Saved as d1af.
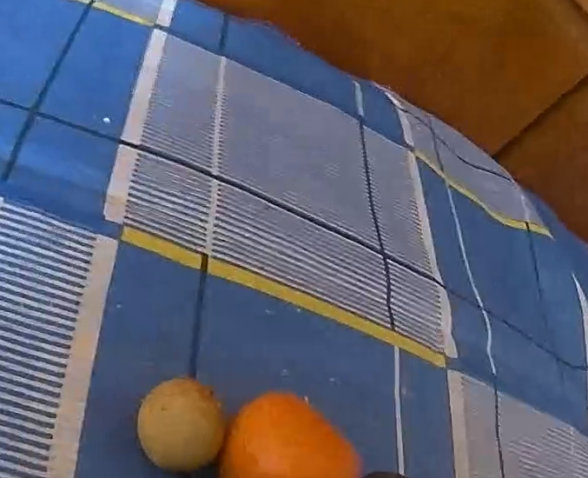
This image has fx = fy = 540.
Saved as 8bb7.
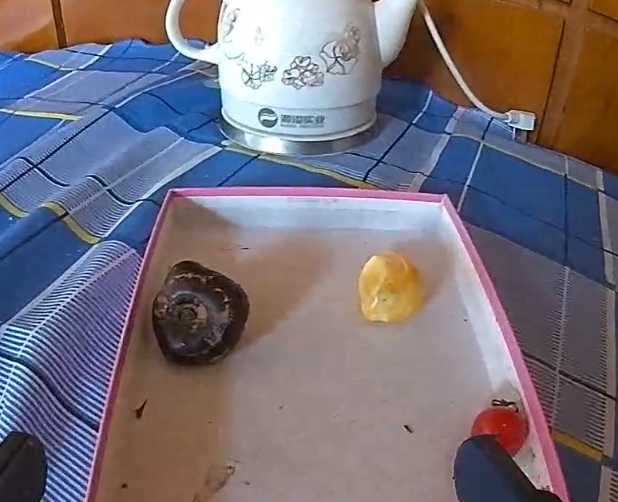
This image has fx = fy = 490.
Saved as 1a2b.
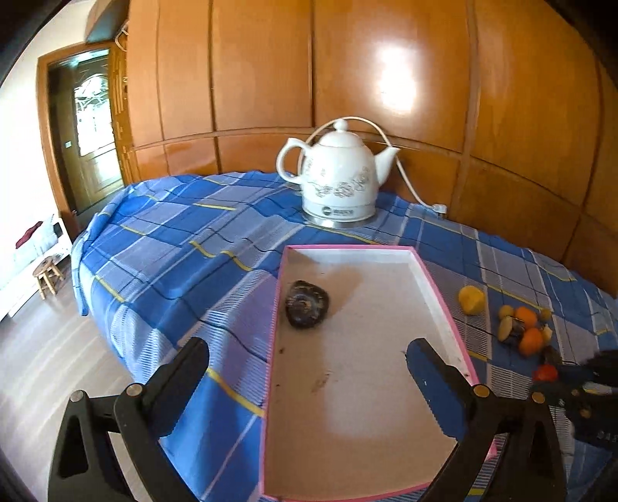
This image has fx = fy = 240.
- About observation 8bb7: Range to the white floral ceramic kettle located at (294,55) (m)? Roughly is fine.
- 0.37 m
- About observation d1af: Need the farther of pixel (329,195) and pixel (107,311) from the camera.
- Pixel (329,195)
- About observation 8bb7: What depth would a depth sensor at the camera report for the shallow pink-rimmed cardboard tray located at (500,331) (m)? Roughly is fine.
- 0.24 m
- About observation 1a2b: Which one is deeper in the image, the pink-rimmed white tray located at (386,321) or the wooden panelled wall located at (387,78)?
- The wooden panelled wall
